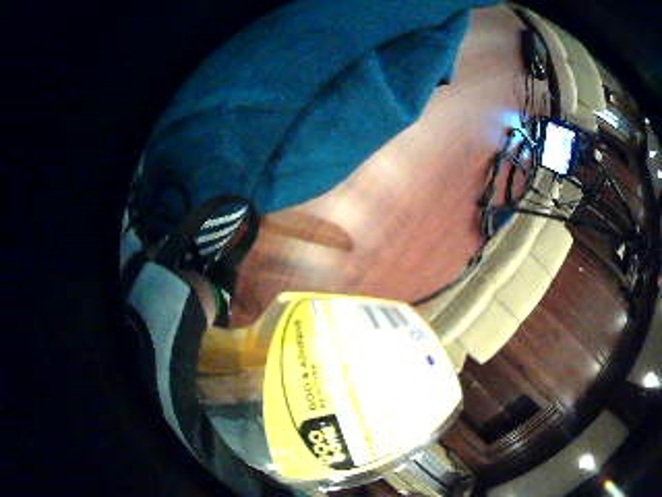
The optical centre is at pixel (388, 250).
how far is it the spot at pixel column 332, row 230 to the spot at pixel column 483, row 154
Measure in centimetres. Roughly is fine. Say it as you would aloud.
twenty-one centimetres

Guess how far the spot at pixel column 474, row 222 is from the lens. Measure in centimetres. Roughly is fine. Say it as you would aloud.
twenty-eight centimetres

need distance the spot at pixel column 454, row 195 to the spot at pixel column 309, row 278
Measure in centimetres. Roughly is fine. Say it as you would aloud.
eighteen centimetres

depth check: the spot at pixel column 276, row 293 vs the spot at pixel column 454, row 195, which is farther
the spot at pixel column 454, row 195

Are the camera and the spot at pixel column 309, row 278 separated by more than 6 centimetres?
yes

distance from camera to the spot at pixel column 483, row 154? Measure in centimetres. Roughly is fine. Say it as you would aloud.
eighteen centimetres

